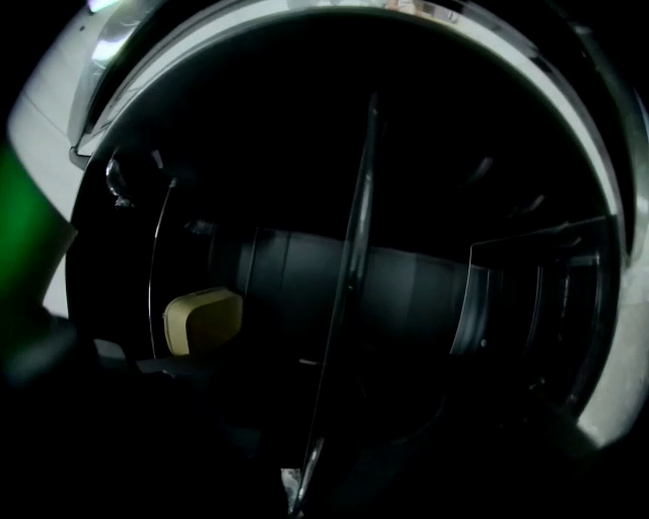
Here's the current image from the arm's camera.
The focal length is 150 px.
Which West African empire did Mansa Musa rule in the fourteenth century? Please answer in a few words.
The Mali Empire
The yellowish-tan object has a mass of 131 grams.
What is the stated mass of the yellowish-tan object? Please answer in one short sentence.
The stated mass of the object is 131 grams.
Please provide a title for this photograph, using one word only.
Darkness
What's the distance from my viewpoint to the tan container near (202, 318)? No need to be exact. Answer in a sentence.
The estimated depth of the tan container near (202, 318) from the camera is 20 centimeters.
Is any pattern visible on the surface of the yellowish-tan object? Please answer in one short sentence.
No, its surface appears plain.
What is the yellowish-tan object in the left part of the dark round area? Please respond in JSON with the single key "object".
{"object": "small box-like item with rounded corners"}
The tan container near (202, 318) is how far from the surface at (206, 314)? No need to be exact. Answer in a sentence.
As the crow flies, the surface at (206, 314) to the tan container near (202, 318) is 1 centimeter.
